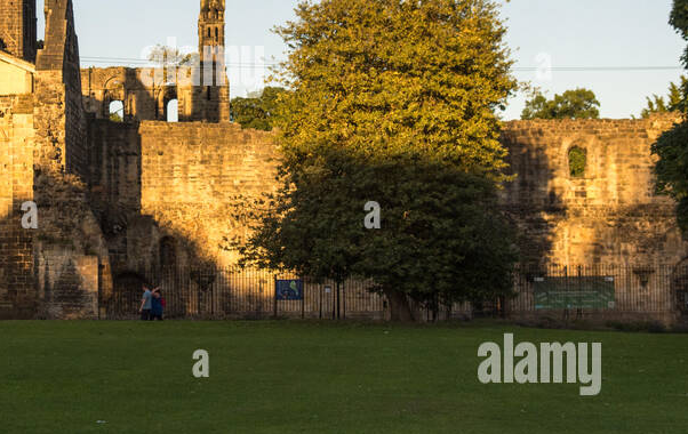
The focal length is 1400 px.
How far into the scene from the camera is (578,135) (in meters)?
46.3

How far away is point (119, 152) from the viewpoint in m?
45.5

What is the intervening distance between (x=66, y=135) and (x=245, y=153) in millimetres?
7468

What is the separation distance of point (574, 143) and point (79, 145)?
1592 centimetres

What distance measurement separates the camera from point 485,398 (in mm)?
16266

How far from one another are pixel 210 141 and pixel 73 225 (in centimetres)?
846

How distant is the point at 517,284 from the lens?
1787 inches

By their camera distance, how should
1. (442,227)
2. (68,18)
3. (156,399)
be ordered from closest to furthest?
(156,399) < (442,227) < (68,18)

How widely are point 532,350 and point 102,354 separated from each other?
7.31 metres

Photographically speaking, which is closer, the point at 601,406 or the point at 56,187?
the point at 601,406

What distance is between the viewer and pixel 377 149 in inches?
1340

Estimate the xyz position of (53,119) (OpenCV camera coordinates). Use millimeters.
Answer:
(-8110, -2710, 38662)

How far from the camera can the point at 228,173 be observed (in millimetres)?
45580

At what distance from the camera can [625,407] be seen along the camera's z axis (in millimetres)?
15542

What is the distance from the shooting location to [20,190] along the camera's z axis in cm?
3904

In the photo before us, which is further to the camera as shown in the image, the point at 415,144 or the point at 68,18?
the point at 68,18

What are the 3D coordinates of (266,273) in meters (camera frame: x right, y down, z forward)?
(-2.45, 1.79, 44.74)

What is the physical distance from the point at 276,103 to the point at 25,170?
7.34 meters

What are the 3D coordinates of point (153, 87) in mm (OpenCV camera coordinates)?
(-9276, -6322, 68017)

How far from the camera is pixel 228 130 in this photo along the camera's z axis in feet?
150

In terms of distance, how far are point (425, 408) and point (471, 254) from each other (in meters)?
19.2

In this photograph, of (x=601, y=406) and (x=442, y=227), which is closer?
(x=601, y=406)

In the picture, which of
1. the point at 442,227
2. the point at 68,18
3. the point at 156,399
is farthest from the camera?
the point at 68,18
